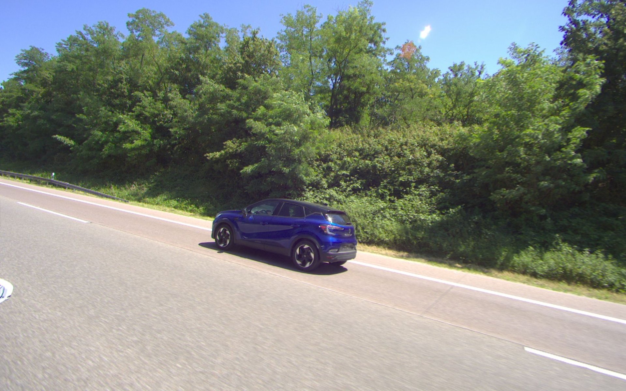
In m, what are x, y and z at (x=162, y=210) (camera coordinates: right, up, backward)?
(-9.51, -0.41, -20.16)

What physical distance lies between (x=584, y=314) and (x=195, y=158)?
28793 mm

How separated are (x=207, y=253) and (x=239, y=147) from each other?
610 inches

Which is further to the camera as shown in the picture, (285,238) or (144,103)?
(144,103)

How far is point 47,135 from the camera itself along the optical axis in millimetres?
43359

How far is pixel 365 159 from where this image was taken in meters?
21.4

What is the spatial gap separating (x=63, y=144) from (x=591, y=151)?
50.6 meters

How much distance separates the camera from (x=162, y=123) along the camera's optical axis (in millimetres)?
29678

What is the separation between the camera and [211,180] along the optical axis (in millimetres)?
26874

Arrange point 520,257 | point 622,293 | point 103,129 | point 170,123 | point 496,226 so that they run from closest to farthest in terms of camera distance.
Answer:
1. point 622,293
2. point 520,257
3. point 496,226
4. point 170,123
5. point 103,129

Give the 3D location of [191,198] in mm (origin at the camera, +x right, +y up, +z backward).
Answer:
(-9075, 431, -23808)

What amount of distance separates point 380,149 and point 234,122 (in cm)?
1325

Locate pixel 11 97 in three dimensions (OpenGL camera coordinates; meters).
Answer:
(-48.57, 16.56, -51.64)

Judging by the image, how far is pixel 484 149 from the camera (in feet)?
46.5

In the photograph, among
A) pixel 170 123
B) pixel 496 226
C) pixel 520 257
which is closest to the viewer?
pixel 520 257

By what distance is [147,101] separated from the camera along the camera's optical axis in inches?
1160

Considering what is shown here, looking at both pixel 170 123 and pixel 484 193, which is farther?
pixel 170 123

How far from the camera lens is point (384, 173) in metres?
19.5

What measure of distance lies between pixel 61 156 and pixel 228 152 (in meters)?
31.7

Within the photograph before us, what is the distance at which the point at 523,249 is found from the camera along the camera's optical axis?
43.0 feet

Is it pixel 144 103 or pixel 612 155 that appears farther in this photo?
pixel 144 103

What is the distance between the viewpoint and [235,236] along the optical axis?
8.47 meters

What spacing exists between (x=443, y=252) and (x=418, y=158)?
734 centimetres
